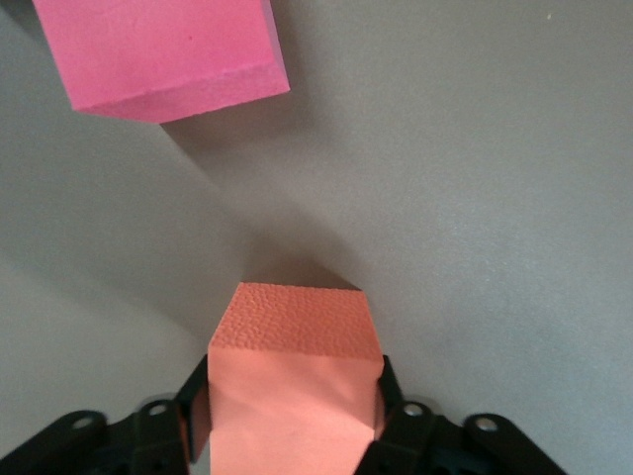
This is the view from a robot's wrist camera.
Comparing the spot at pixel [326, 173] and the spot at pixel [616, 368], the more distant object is the spot at pixel [616, 368].
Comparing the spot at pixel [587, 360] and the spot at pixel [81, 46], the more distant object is the spot at pixel [587, 360].
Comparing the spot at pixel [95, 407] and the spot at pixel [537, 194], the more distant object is the spot at pixel [95, 407].
